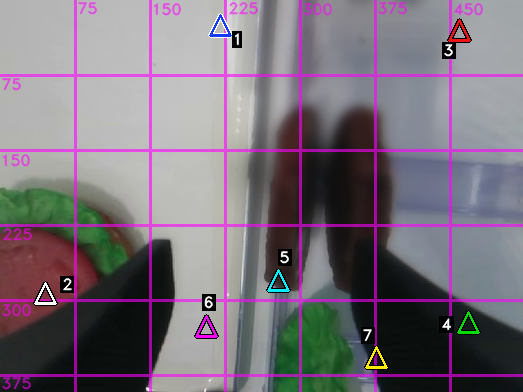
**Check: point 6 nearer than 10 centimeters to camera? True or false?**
False.

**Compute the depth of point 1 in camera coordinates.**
23.2 centimeters.

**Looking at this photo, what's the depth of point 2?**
23.8 centimeters.

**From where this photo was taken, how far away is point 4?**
7.4 centimeters.

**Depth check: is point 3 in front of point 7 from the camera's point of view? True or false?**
False.

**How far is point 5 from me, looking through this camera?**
17.5 centimeters.

